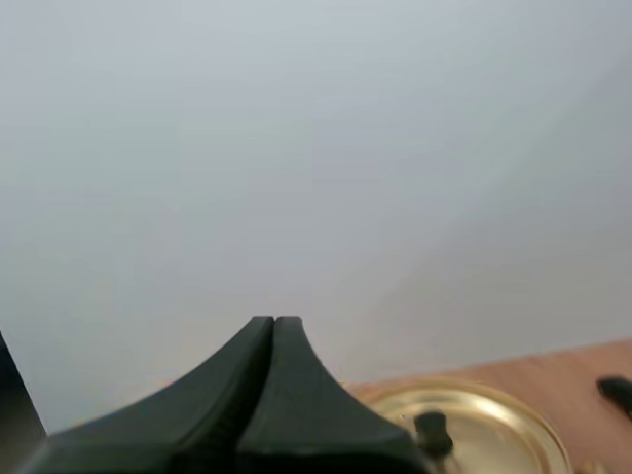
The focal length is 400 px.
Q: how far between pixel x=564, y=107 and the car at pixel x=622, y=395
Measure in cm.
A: I'd say 29.9 cm.
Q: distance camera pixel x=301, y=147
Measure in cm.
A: It's about 45.6 cm away.
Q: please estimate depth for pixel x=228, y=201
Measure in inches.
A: 18.7 in from the camera.
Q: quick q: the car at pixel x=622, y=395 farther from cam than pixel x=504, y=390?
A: No
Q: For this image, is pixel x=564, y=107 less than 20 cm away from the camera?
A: No
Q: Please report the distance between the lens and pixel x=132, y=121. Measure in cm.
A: 45.5 cm from the camera.
